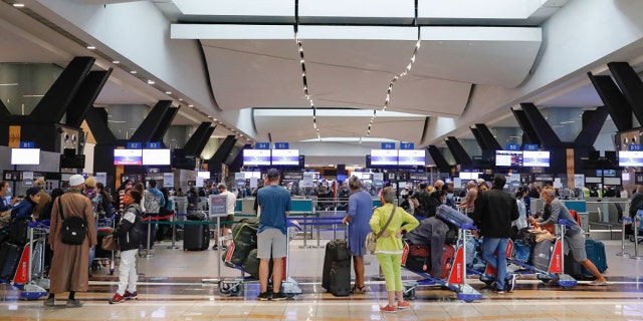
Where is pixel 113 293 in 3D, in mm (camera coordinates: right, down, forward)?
(-2882, 1840, 7738)

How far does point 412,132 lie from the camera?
129ft

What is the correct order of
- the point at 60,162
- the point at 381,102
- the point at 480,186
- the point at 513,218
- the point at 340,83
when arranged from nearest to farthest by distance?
the point at 513,218, the point at 480,186, the point at 60,162, the point at 340,83, the point at 381,102

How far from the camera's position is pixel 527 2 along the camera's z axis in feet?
48.4

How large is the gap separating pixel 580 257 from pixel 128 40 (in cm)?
1025

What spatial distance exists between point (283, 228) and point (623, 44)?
28.9 ft

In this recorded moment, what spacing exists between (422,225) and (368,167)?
49.4ft

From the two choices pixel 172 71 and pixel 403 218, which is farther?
pixel 172 71

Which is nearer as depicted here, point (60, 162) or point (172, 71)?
point (60, 162)

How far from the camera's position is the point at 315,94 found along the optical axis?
23.9 meters

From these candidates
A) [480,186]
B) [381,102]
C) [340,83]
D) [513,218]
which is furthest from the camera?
[381,102]

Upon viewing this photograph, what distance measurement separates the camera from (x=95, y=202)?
35.3 ft

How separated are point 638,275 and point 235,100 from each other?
1716 cm

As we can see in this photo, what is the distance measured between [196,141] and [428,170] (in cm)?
2176

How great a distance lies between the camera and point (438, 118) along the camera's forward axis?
3481cm

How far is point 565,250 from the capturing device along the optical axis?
8711 mm

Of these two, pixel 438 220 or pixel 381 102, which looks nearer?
pixel 438 220

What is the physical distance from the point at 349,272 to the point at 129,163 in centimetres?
1435

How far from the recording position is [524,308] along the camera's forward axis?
22.3 ft

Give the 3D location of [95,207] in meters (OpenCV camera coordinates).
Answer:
(-4.32, 0.89, 10.72)

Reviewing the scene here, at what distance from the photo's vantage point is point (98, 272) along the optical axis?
31.5 ft

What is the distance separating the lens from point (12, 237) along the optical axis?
7445mm

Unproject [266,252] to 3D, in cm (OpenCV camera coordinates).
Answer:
(-69, 116, 707)
